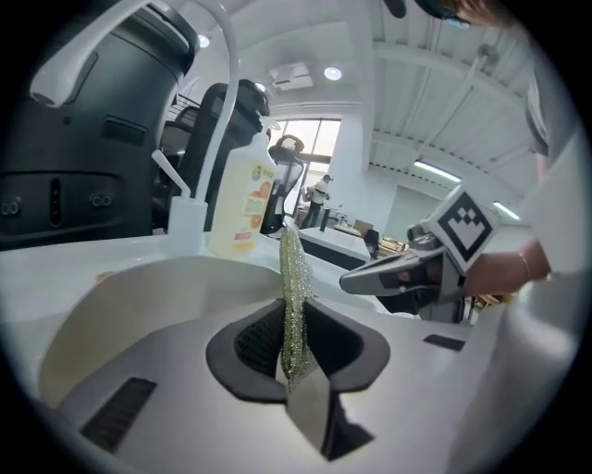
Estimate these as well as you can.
pixel x=309, y=149 depth from viewpoint - 5123 millimeters
deeper of pixel x=334, y=204 and the scrubber near x=292, y=279 - pixel x=334, y=204
pixel x=276, y=198 z-depth - 1167 millimeters
measured depth of pixel x=275, y=136 - 5579 millimeters
farther from viewpoint pixel x=246, y=211 vs pixel x=201, y=146 - pixel x=201, y=146
spatial distance pixel x=254, y=167 to the scrubber near x=292, y=279 - 217 millimeters
